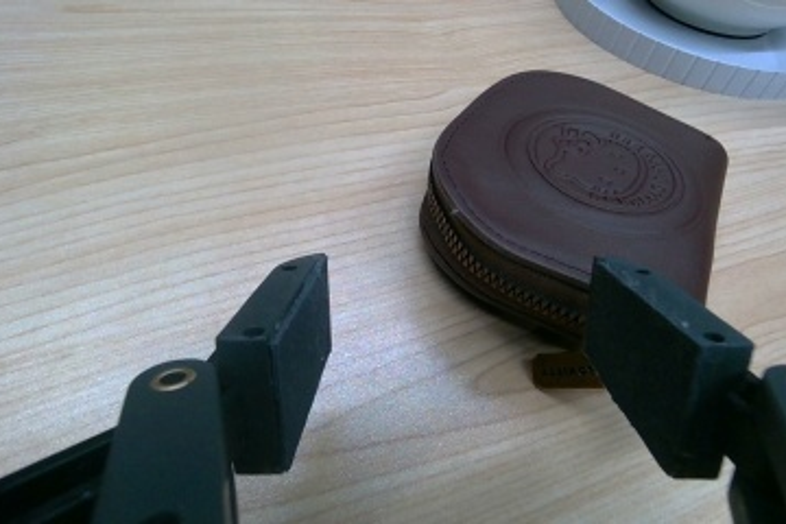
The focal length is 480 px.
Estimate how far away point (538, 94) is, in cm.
16.5
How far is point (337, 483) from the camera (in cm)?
11.2
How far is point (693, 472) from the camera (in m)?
0.07
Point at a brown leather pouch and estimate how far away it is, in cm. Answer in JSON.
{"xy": [575, 180], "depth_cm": 13.8}
